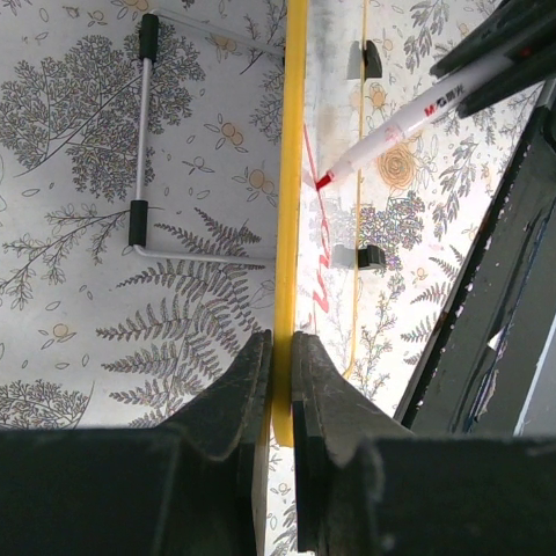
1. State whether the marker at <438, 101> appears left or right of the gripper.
right
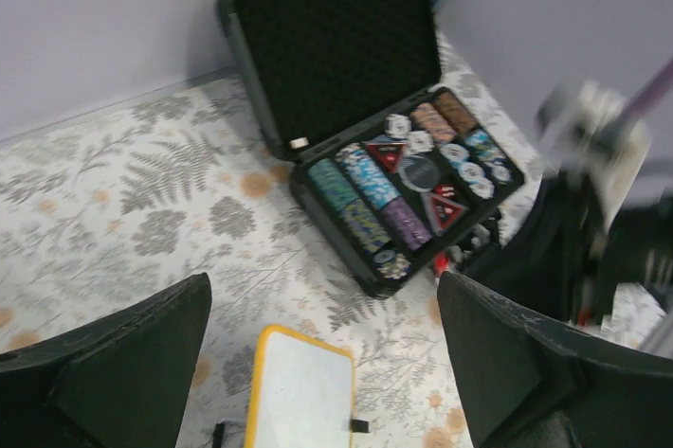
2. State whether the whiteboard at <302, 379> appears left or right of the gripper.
left
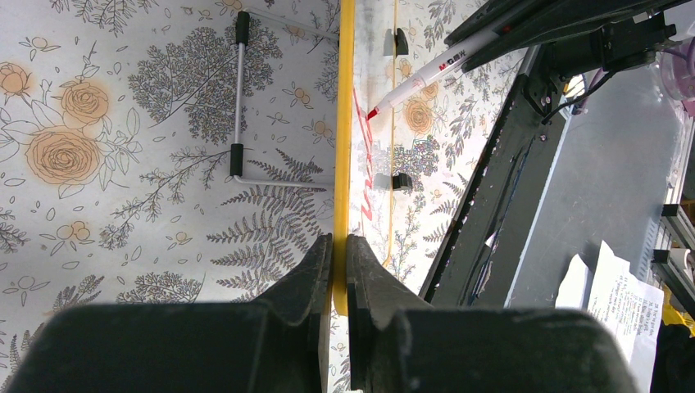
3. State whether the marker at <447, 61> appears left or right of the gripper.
right
